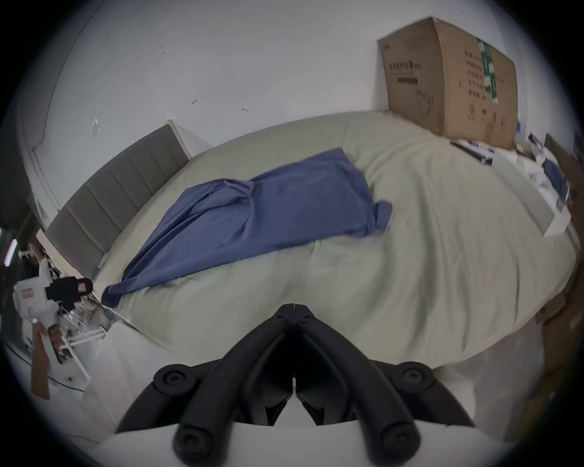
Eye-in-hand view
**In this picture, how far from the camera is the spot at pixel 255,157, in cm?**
57.7 centimeters or so.

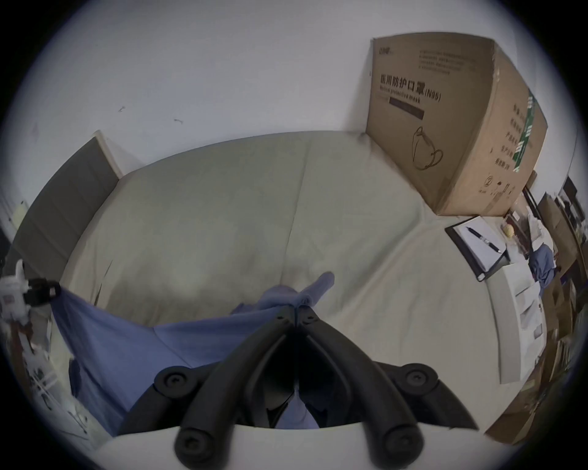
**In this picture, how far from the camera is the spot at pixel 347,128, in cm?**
72.9 centimeters or so.

